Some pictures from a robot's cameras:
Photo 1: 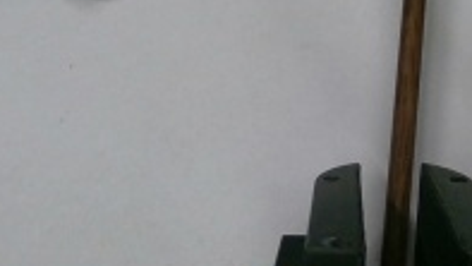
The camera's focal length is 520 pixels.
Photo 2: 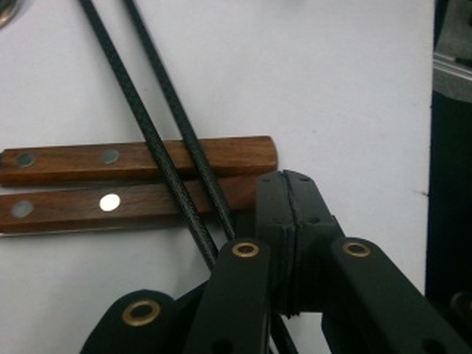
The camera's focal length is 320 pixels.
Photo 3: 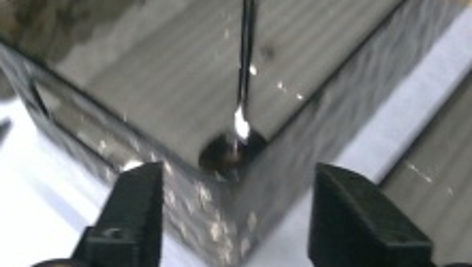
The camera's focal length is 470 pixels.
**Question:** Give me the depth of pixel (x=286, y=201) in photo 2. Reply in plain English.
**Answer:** Pixel (x=286, y=201) in photo 2 lies at roughly 8.7 cm from the camera.

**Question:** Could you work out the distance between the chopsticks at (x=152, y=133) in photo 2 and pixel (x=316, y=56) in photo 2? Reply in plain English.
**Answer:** Taking depth into account, the chopsticks at (x=152, y=133) in photo 2 and pixel (x=316, y=56) in photo 2 are 9.5 cm apart.

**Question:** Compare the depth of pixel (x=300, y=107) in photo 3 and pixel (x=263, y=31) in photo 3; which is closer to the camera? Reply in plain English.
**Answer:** Weighing pixel (x=300, y=107) in photo 3 against pixel (x=263, y=31) in photo 3 for camera distance, the nearer is pixel (x=300, y=107) in photo 3.

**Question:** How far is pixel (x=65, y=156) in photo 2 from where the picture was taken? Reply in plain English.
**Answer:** Looking through the camera, pixel (x=65, y=156) in photo 2 is about 11.4 cm away.

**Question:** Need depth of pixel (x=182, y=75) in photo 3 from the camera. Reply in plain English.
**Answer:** The distance between the lens and pixel (x=182, y=75) in photo 3 is 28.7 cm.

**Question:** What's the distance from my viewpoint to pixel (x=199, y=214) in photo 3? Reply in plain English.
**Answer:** Seen from the camera, pixel (x=199, y=214) in photo 3 lies at a depth of 17.2 cm.

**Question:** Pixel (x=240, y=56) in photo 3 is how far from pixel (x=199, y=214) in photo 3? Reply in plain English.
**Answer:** The distance from pixel (x=199, y=214) in photo 3 to pixel (x=240, y=56) in photo 3 is 14.3 cm.

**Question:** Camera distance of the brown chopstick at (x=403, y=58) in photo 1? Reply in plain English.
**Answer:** Seen from the camera, the brown chopstick at (x=403, y=58) in photo 1 lies at a depth of 11.9 cm.

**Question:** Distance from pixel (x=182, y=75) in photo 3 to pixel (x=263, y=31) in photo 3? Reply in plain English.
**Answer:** In the real scene, pixel (x=263, y=31) in photo 3 and pixel (x=182, y=75) in photo 3 are separated by 6.4 cm, point to point.

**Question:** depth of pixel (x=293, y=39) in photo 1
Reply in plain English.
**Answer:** Pixel (x=293, y=39) in photo 1 sits 13.7 cm from the camera.

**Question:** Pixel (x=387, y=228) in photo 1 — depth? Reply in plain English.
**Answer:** The distance between the lens and pixel (x=387, y=228) in photo 1 is 8.8 cm.

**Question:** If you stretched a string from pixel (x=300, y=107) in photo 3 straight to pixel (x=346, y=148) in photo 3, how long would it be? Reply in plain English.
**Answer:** As the crow flies, pixel (x=300, y=107) in photo 3 to pixel (x=346, y=148) in photo 3 is 9.2 cm.

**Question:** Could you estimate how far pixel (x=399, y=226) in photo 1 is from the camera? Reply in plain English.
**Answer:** The camera sees pixel (x=399, y=226) in photo 1 at a depth of 8.7 cm.

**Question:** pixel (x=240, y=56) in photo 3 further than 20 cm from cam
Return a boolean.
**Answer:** True

